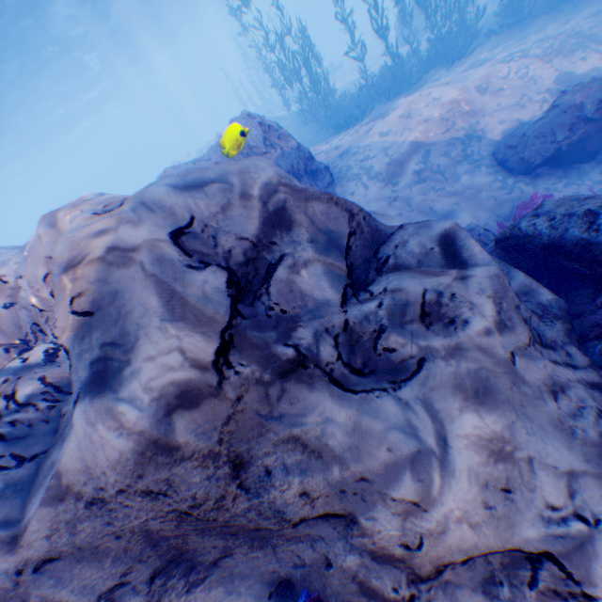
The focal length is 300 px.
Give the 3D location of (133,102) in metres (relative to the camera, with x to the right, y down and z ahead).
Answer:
(-32.37, -38.17, 58.03)

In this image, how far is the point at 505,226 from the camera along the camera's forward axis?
265 inches

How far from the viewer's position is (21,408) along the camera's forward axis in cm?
254

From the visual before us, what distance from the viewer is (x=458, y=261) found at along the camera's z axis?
9.30 ft

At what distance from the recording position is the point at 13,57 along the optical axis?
19.0 metres

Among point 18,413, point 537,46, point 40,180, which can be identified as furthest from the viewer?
point 40,180

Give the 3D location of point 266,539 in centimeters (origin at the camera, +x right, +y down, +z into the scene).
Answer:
(-28, 192, 242)

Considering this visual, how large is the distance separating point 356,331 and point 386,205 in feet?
21.0

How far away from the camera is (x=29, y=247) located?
4.01m

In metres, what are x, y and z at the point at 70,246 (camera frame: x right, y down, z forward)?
(-1.86, -0.44, 2.43)

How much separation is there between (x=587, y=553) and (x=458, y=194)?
25.1 ft

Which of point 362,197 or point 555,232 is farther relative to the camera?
point 362,197

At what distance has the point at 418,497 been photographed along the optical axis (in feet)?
6.44

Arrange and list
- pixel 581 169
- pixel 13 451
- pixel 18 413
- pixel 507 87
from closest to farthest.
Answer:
pixel 13 451 → pixel 18 413 → pixel 581 169 → pixel 507 87

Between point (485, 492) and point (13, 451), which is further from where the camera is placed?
point (13, 451)

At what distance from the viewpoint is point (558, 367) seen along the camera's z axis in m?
2.52

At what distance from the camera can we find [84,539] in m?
2.02

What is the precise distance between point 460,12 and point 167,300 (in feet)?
60.1

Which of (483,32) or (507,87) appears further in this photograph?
(483,32)

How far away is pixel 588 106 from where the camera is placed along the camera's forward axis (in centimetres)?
625

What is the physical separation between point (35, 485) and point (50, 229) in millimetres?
2884

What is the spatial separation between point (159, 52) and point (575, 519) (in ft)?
183

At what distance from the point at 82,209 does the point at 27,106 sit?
1396 inches
